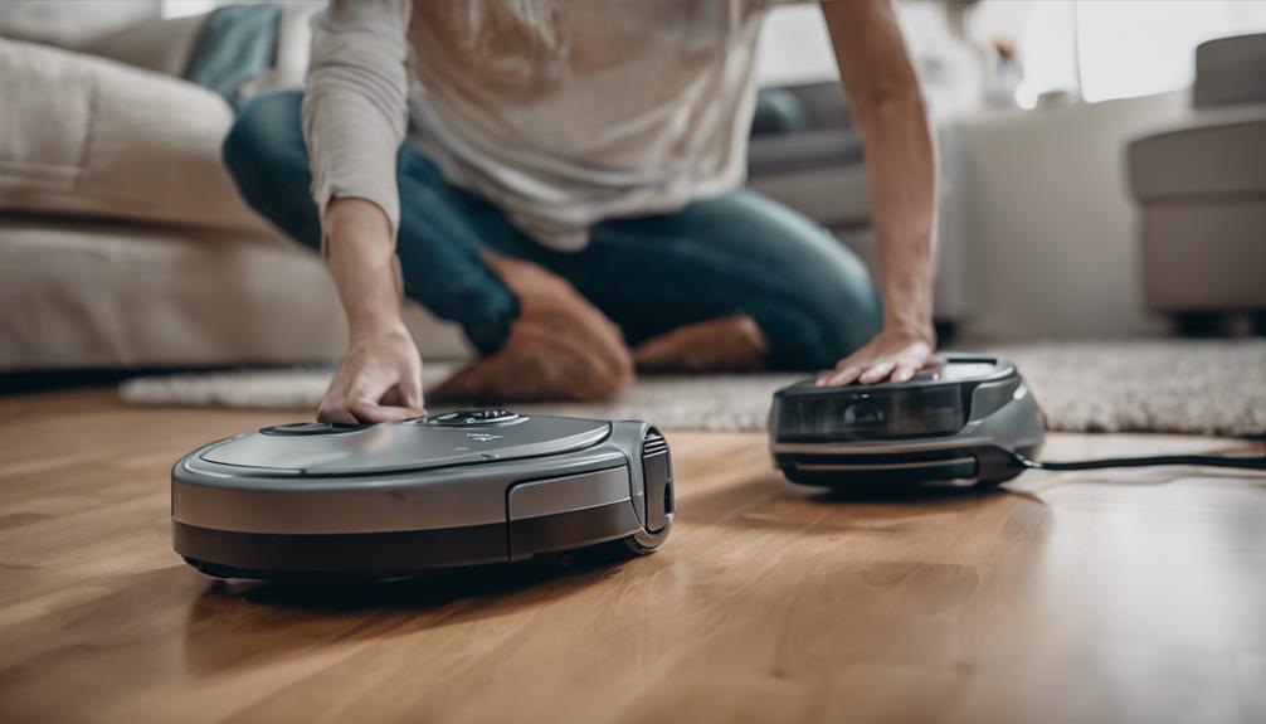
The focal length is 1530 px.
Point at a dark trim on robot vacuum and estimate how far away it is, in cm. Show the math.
Position in the image: (397, 545)
Opposite edges: (184, 557), (639, 526)
Size in the image = sqrt((639 - 184)^2 + (557 - 526)^2) = 456 px
Physical size ≈ 28.1 cm
Depth = focal length * physical size / size in the image = 1530 * 28.1 / 456 = 94.3 cm
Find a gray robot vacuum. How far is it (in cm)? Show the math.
Position in the image: (418, 494)
Opposite edges: (171, 513), (668, 479)
Size in the image = sqrt((668 - 171)^2 + (513 - 479)^2) = 498 px
Physical size ≈ 31.0 cm
Depth = focal length * physical size / size in the image = 1530 * 31.0 / 498 = 95.2 cm
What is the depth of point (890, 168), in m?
1.39
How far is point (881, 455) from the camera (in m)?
1.16
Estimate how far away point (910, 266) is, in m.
1.36
